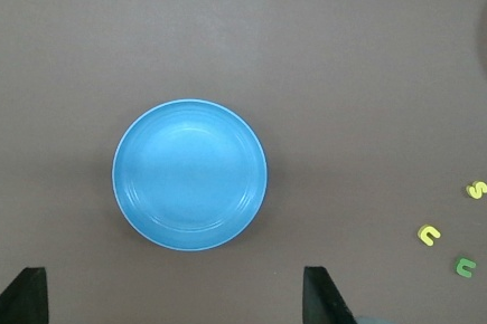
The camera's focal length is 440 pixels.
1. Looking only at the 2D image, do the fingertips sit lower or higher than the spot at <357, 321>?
In the 2D image, the fingertips appear higher than the spot at <357, 321>.
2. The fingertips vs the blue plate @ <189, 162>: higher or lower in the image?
The fingertips are lower in the image.
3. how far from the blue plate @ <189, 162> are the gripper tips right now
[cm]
About 40.8 cm from the blue plate @ <189, 162>.
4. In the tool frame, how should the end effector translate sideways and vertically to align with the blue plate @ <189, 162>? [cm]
The gripper should go 0.9 cm left and 4.0 cm down.
